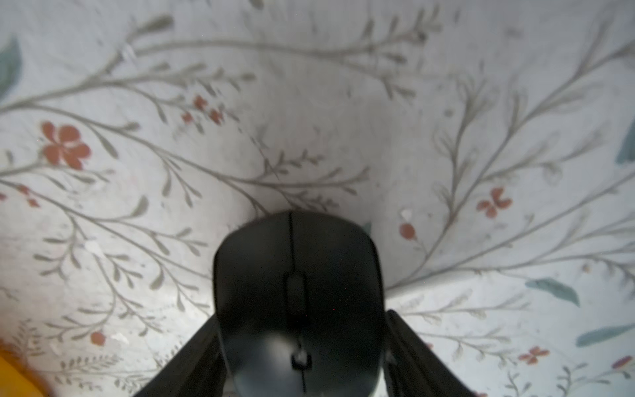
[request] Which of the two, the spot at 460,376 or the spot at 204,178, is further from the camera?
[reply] The spot at 460,376
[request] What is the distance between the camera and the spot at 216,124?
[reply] 7.5 cm
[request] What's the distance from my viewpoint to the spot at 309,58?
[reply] 6.9 cm
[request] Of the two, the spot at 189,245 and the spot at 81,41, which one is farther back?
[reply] The spot at 189,245
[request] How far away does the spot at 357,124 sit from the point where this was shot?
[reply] 7.7 cm
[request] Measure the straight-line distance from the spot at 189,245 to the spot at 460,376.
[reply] 16.9 cm
